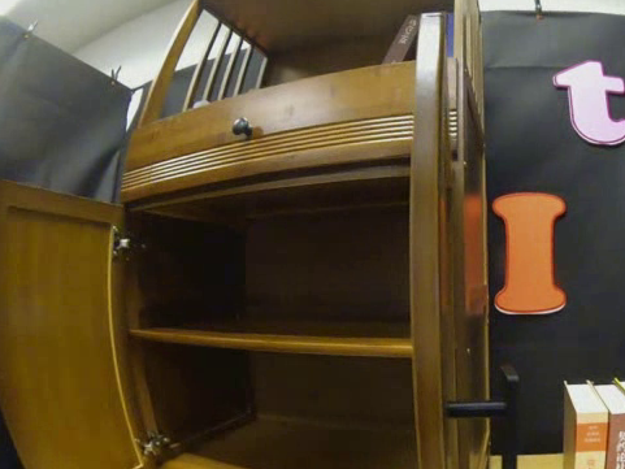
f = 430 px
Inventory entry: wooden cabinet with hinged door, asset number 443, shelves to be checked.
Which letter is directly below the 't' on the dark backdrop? The letter 'I'.
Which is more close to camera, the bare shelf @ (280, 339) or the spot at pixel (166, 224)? bare shelf @ (280, 339)
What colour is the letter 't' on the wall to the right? The letter 't' is pink.
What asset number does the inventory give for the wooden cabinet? Asset number 443.
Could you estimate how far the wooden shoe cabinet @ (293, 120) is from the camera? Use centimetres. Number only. 56.0
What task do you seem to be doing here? Opening or inspecting a wooden cabinet.
